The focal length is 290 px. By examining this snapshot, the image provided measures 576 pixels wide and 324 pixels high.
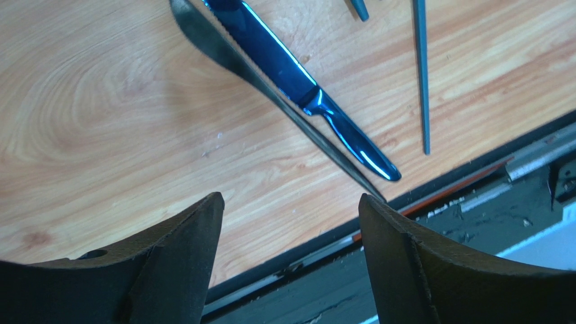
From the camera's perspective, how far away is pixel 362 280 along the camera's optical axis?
0.994 ft

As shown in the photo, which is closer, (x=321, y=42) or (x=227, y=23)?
(x=227, y=23)

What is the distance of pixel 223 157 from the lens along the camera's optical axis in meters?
0.200

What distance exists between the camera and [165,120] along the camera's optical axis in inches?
7.00

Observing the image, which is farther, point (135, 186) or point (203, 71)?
point (135, 186)

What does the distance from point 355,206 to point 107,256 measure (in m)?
0.210

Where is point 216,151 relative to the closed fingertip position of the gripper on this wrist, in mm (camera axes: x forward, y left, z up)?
(47, 50, 28)

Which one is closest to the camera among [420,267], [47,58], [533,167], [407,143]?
[420,267]

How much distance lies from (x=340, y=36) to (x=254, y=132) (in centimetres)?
8.1

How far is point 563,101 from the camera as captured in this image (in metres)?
0.254

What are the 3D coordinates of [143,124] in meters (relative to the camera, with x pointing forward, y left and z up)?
(0.176, 0.090, 0.024)

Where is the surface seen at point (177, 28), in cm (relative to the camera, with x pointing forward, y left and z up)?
(15.6, 6.1, 7.3)

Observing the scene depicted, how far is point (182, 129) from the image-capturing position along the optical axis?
0.183 m

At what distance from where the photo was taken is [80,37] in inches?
5.78

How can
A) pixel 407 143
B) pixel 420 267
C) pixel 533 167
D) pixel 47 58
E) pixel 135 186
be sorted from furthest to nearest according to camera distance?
pixel 533 167, pixel 407 143, pixel 135 186, pixel 47 58, pixel 420 267

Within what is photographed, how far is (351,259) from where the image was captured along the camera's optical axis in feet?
0.937

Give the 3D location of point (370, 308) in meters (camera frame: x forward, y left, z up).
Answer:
(0.328, -0.088, -0.162)

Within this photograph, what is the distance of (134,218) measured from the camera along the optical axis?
0.674ft

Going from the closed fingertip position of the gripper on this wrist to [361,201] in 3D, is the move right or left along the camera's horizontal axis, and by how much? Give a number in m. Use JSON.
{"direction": "right", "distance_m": 0.035}

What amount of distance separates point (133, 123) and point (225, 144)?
0.182 feet

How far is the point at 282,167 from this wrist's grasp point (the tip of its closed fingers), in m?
0.069

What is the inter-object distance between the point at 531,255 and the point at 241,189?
15.11 inches

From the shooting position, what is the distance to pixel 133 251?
0.246 ft

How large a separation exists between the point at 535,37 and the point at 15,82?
13.18 inches

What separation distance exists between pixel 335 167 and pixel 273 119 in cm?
6.5

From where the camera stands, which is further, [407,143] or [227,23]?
[407,143]

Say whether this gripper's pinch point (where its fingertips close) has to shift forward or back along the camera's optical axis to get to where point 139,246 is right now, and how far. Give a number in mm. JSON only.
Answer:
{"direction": "back", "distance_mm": 69}
